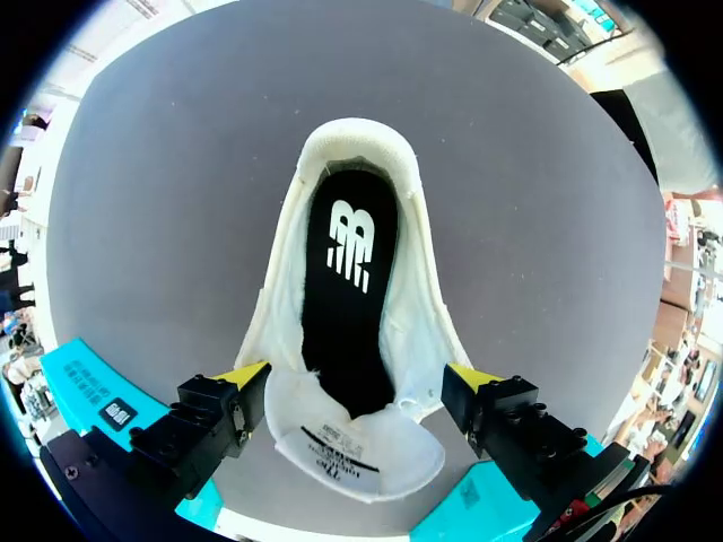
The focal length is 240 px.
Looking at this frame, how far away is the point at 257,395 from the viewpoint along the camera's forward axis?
8.3 cm

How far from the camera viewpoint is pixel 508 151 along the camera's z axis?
7.27 inches

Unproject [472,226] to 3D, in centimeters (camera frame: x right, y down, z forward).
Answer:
(10.2, -4.5, 19.6)

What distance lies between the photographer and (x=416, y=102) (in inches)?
6.98

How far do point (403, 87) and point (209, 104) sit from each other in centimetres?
20.6

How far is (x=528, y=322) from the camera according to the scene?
211mm

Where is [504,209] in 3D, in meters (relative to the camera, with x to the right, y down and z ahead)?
(0.140, -0.065, 0.194)

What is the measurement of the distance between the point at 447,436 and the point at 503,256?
21.9cm

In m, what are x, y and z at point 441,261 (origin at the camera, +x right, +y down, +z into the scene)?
(0.071, -0.013, 0.199)

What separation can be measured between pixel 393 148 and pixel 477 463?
1.312ft

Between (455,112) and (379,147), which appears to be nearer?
(379,147)

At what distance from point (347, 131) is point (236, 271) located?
17.0 centimetres

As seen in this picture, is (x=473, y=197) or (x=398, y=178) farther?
(x=473, y=197)

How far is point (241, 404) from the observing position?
6.8 centimetres

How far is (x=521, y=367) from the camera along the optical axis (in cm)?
21.9

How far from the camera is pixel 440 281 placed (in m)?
0.203

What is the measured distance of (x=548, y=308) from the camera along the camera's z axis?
210mm

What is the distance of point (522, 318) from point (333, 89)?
0.300 metres

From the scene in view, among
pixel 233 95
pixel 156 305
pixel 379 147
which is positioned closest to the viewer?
pixel 379 147

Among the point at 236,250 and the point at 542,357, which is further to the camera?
the point at 542,357

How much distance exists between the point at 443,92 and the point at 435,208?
0.421 ft

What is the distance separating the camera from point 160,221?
0.615 feet

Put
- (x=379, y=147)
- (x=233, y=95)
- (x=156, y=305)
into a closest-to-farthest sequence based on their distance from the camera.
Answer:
(x=379, y=147), (x=233, y=95), (x=156, y=305)
